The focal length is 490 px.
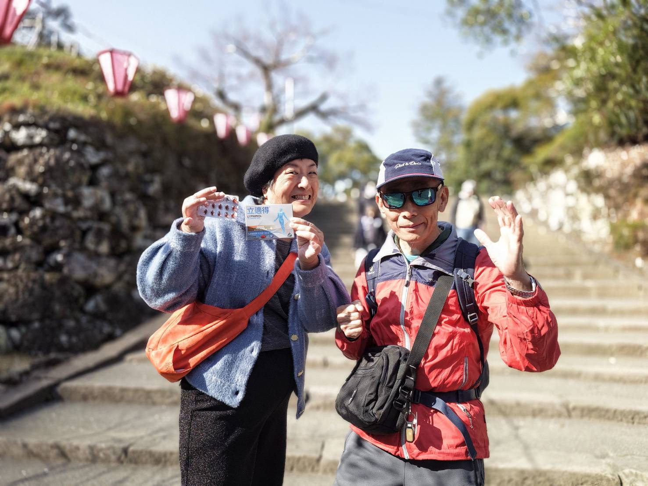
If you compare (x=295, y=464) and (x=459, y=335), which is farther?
(x=295, y=464)

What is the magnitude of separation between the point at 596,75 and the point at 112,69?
7.12 metres

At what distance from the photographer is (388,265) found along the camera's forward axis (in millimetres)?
1817

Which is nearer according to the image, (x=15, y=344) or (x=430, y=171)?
(x=430, y=171)

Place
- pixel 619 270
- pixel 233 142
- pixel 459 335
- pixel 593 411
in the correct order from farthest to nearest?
pixel 233 142, pixel 619 270, pixel 593 411, pixel 459 335

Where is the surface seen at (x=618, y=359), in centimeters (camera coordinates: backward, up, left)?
(-493, -116, -294)

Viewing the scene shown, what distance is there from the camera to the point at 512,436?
357 cm

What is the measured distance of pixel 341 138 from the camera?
36156 millimetres

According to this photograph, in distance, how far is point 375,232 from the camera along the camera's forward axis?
7684 millimetres

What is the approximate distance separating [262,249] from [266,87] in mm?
20771

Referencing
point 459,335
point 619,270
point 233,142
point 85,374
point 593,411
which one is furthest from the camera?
point 233,142

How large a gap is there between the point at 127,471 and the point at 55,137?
3.91 metres

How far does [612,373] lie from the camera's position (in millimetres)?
4422

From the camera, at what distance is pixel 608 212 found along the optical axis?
941 centimetres

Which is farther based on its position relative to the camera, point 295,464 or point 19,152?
point 19,152

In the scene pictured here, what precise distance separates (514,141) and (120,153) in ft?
59.1

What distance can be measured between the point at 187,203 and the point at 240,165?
804 centimetres

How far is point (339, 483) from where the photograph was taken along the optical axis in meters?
1.73

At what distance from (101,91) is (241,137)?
2.82 metres

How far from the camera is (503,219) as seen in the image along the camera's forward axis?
1.50m

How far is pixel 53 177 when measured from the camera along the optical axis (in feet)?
17.9

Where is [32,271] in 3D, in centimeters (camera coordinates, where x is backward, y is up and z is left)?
(-521, -30, 307)

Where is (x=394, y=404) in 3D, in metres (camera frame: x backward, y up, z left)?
(-1.60, -0.52, -0.23)
